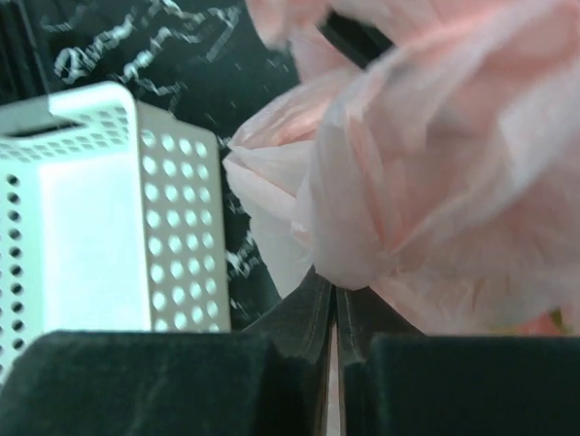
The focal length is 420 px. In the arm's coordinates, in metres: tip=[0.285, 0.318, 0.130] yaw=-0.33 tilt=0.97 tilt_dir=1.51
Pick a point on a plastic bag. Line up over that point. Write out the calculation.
Plastic bag: at (515, 182)
Where the gripper would land: (390, 243)
Error right in the image ~ 0.065 m
Error up in the image ~ 0.023 m
Image right, in the arm's axes = (cos(yaw), sin(yaw)) = (cos(-0.33), sin(-0.33)) = (0.946, -0.324)
Image up, in the arm's axes = (-sin(yaw), cos(yaw)) = (0.324, 0.946)
Move = error right * image right + error up * image up = 0.065 * (0.946, -0.324) + 0.023 * (0.324, 0.946) = (0.069, 0.001) m
New position = tip + move = (0.285, 0.318) + (0.069, 0.001) = (0.354, 0.319) m
Length of the move = sqrt(0.069**2 + 0.001**2) = 0.069 m
Already lined up (within 0.02 m)? 0.069 >= 0.02, so no
